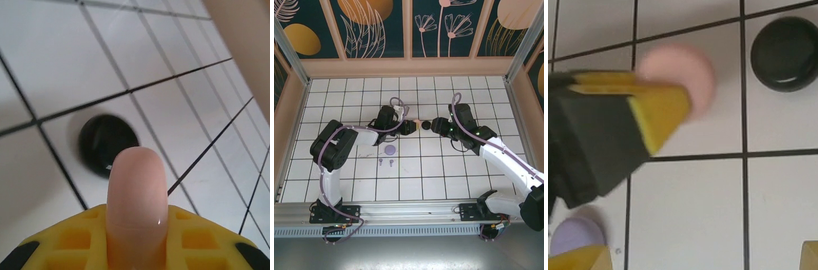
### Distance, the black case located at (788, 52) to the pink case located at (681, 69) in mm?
72 mm

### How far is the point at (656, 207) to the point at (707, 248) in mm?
52 mm

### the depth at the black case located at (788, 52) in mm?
258 mm

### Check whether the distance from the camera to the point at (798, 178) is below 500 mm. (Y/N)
Y

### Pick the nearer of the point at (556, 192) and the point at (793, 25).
the point at (556, 192)

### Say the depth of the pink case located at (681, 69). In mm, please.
236 mm

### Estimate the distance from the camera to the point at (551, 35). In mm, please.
411 mm

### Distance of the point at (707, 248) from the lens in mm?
290 mm

